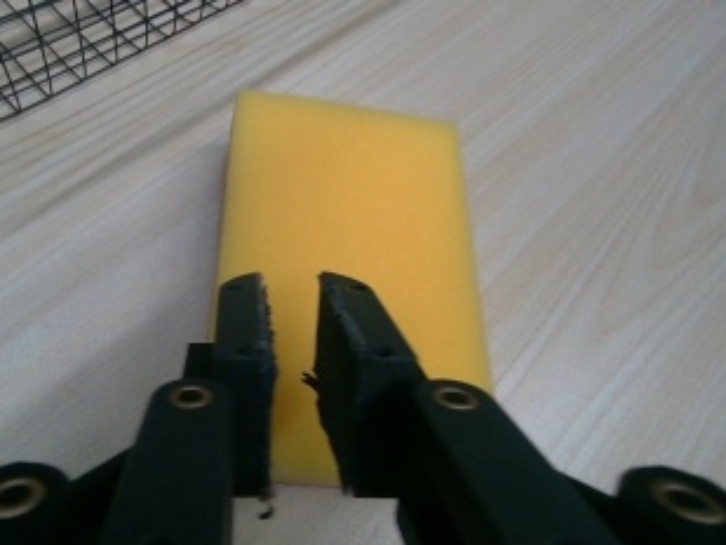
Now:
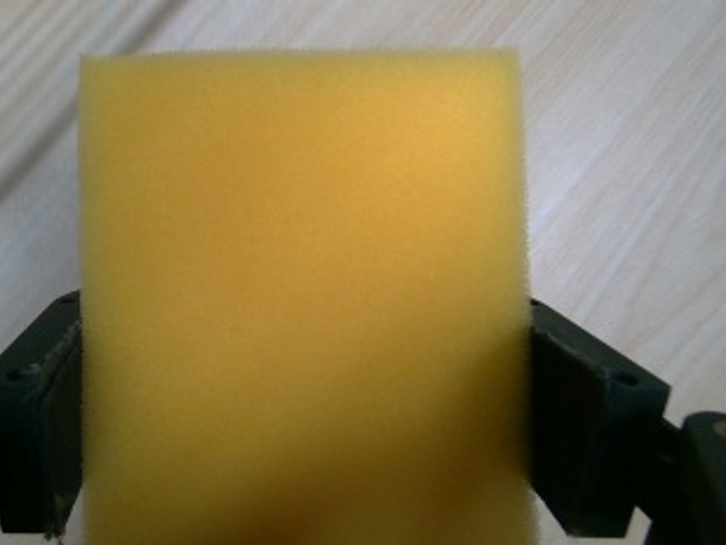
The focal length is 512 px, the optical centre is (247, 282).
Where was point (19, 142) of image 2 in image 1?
[168, 122]
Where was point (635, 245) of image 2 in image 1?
[597, 261]
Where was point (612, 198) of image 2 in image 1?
[576, 228]
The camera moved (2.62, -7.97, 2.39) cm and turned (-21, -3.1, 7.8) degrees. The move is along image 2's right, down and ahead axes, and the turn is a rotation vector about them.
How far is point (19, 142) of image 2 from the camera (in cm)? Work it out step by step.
Match in image 1: (168, 122)
Lens distortion: small
Without the rotation = (168, 122) rotated by (21, 3.1, -7.8) degrees = (143, -105)
Disparity in y = -105 - 142 = -247 px
Pixels from centre = -105 - 282 = -387 px
Depth = (focal length * move down - pixels from centre * move ahead) / disparity = (512 * (-7.97) - (-387) * 2.39) / (-247) = (-4080.64 - (-924.93)) / (-247) = -3155.71 / (-247) = 12.8 cm
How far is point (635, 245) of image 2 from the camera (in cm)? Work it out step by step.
Match in image 1: (597, 261)
Lens distortion: small
Without the rotation = (597, 261) rotated by (21, 3.1, -7.8) degrees = (661, -4)
Disparity in y = -4 - 245 = -249 px
Pixels from centre = -4 - 282 = -286 px
Depth = (focal length * move down - pixels from centre * move ahead) / disparity = (512 * (-7.97) - (-286) * 2.39) / (-249) = (-4080.64 - (-683.54)) / (-249) = -3397.1 / (-249) = 13.6 cm
